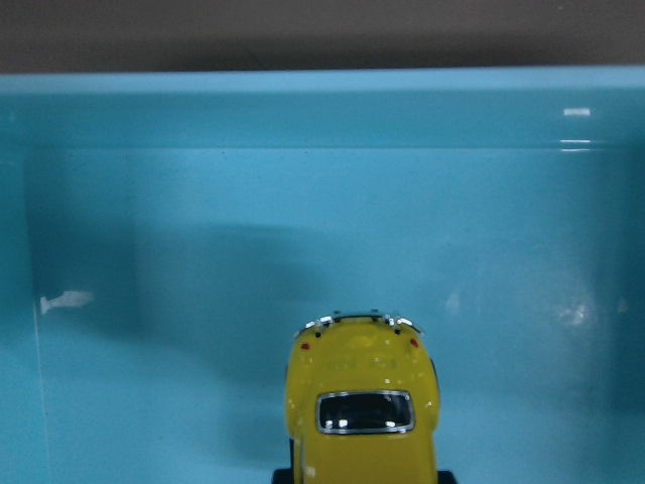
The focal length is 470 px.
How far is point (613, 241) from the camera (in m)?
0.187
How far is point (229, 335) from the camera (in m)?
0.207
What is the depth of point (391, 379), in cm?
12.7
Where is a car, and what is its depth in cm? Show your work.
Position in the image: (361, 395)
Opposite edges: (285, 396), (438, 396)
Span in the image = 438 - 285 = 153 px
Physical span ≈ 4.3 cm
Depth = focal length * physical span / span in the image = 470 * 4.3 / 153 = 13.2 cm
